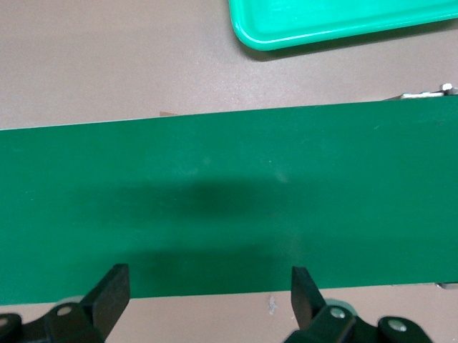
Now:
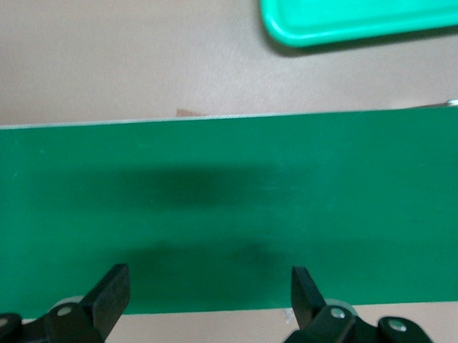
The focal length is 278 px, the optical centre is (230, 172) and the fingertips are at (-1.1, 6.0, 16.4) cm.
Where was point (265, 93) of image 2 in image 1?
[241, 95]
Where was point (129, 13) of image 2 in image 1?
[115, 27]
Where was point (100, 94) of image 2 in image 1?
[90, 100]
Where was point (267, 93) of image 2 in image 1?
[242, 95]
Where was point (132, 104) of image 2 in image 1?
[119, 109]
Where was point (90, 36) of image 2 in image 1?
[81, 48]
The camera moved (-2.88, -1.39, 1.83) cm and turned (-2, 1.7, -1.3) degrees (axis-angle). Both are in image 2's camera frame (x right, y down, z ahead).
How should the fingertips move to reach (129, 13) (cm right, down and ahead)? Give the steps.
In image 1: (115, 27)
Lens distortion: small
With the camera's turn undone = (115, 27) rotated by (2, -1.7, 1.3) degrees = (106, 10)
Disparity in x = 106 - 129 = -23 px
Pixels from centre = 106 - 230 = -124 px
Depth = (focal length × move right - pixels from centre × move ahead) / disparity = (278 × (-2.88) - (-124) × 1.83) / (-23) = (-800.64 - (-226.92)) / (-23) = -573.72 / (-23) = 24.9 cm
Right of the camera ≈ -9.3 cm
Down from the camera ≈ -14.5 cm
From the fingertips = (right, down, depth) - fingertips = (-9.3, -14.5, 24.9) - (-1.1, 6.0, 16.4) = (-8.2, -20.5, 8.5) cm
Would closing now pinch that exact spot? no
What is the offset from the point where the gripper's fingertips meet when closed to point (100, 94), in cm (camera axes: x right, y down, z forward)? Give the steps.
In image 1: (90, 100)
Lens distortion: small
With the camera's turn undone = (90, 100) rotated by (2, -1.7, 1.3) degrees = (80, 85)
Disparity in x = 80 - 100 = -20 px
Pixels from centre = 80 - 230 = -150 px
Depth = (focal length × move right - pixels from centre × move ahead) / disparity = (278 × (-2.88) - (-150) × 1.83) / (-20) = (-800.64 - (-274.5)) / (-20) = -526.14 / (-20) = 26.3 cm
Right of the camera ≈ -12.5 cm
Down from the camera ≈ -7.5 cm
From the fingertips = (right, down, depth) - fingertips = (-12.5, -7.5, 26.3) - (-1.1, 6.0, 16.4) = (-11.4, -13.5, 9.9) cm
Would closing now pinch that exact spot? no
